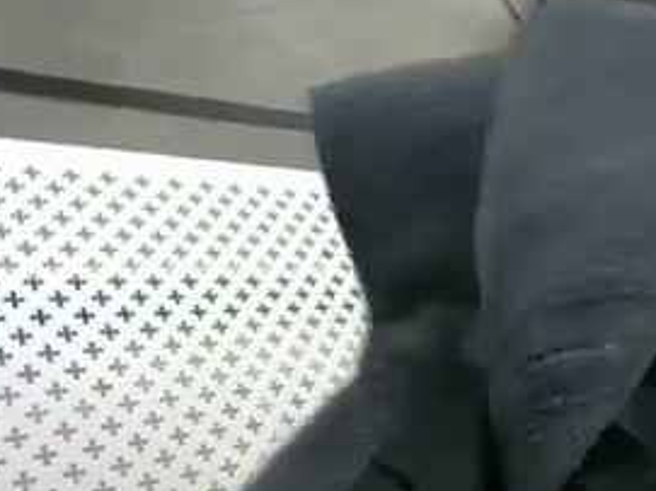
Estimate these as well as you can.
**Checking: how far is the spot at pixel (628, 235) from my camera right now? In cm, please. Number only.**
8.6

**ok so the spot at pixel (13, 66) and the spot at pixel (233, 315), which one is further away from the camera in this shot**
spot at pixel (13, 66)

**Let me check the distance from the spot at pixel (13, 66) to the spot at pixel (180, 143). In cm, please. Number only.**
39.8

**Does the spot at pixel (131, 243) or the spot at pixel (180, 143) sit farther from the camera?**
spot at pixel (180, 143)

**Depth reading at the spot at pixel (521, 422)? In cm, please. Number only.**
8.0

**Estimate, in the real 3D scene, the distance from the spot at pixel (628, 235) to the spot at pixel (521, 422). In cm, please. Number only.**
2.5

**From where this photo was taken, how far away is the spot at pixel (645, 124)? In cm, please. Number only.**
9.4

